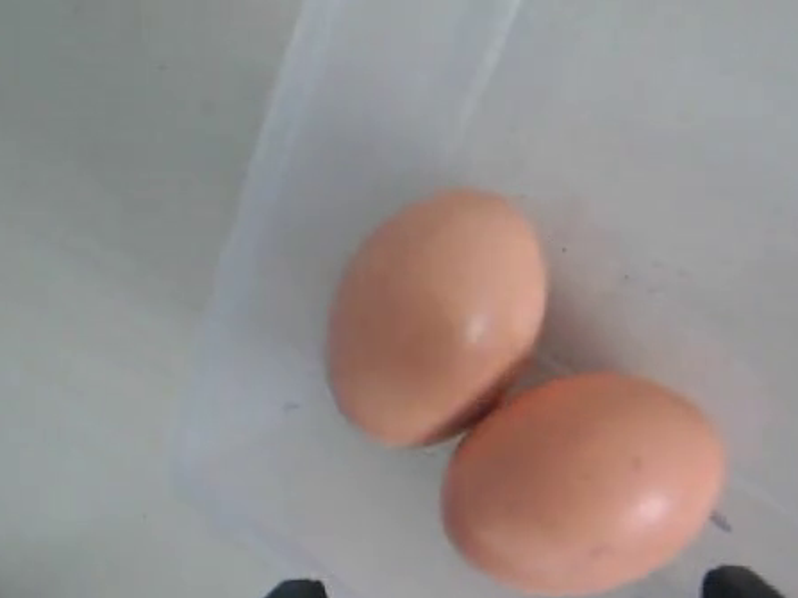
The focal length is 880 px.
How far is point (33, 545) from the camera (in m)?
0.315
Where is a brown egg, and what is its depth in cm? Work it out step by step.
Position in the image: (586, 482)
Endpoints: (450, 535), (715, 433)
Apparent span = sqrt((715 - 450)**2 + (535 - 433)**2) = 284 px
True span ~ 5.6 cm
Depth = focal length * true span / apparent span = 880 * 5.6 / 284 = 17.4 cm
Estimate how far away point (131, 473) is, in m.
0.283
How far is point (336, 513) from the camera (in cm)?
25.1
